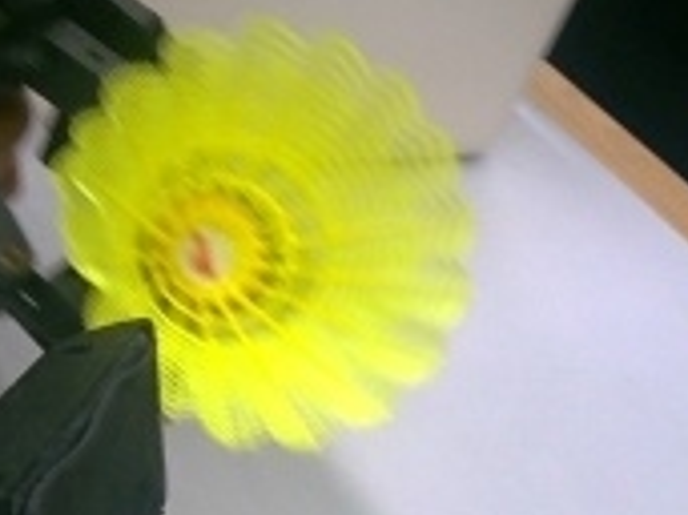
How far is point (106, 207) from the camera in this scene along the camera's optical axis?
0.184m

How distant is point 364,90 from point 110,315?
0.071m

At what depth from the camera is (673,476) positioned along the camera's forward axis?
1.103 feet

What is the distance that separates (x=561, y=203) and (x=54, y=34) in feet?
1.041

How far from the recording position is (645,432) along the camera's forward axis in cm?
35.3

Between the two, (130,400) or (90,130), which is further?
(90,130)

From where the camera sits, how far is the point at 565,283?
417 mm

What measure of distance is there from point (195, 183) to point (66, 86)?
59 millimetres

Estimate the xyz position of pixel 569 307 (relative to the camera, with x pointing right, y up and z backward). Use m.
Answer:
(0.106, -0.024, -0.405)

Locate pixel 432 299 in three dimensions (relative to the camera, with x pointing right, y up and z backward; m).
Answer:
(0.019, -0.009, -0.189)

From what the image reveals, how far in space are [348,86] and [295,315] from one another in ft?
0.166

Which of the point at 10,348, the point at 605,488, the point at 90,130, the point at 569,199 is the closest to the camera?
the point at 90,130

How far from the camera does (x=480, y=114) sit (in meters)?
0.451

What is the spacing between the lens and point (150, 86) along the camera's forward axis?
18.3cm

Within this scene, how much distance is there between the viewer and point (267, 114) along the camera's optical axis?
0.191 m

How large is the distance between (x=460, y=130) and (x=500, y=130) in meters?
0.029

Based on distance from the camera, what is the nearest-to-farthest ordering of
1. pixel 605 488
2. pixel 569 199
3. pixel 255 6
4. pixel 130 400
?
pixel 130 400 → pixel 605 488 → pixel 255 6 → pixel 569 199

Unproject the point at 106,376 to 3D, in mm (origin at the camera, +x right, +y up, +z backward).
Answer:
(-22, -11, -82)

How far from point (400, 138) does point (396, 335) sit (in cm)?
4.2

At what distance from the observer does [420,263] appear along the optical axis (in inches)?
7.51

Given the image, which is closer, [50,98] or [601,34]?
[50,98]

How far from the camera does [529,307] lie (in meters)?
0.396

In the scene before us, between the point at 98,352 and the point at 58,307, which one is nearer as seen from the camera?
the point at 98,352
